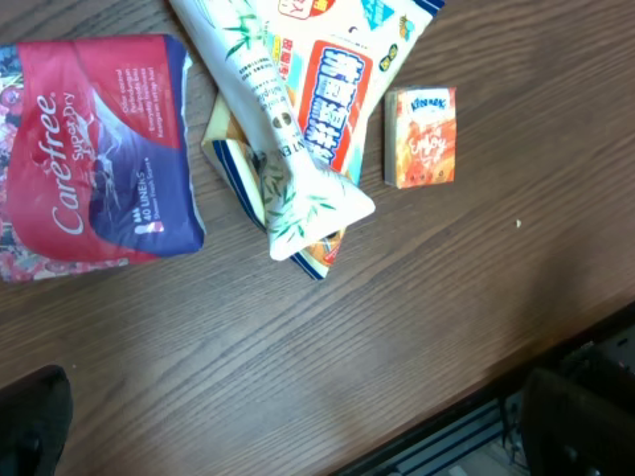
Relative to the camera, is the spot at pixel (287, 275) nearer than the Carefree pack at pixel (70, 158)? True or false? false
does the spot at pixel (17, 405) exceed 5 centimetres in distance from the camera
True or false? true
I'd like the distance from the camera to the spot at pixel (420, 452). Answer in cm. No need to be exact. about 45 centimetres
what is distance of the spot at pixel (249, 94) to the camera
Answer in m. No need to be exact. about 0.25 metres
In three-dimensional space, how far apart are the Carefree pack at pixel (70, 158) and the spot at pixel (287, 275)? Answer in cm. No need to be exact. about 19 centimetres
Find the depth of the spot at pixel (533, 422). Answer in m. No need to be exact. about 0.09 metres
